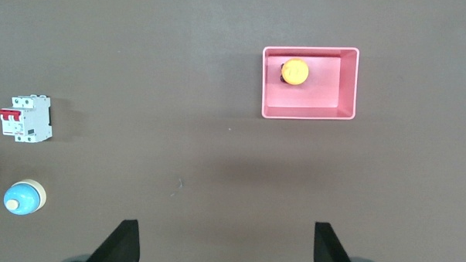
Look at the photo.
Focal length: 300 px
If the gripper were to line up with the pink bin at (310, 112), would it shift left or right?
right
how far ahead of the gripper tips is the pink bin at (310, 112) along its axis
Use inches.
13.3 inches
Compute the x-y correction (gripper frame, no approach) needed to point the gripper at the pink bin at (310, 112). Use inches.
right 4.5 inches, up 1.4 inches
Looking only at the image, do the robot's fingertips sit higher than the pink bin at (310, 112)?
no
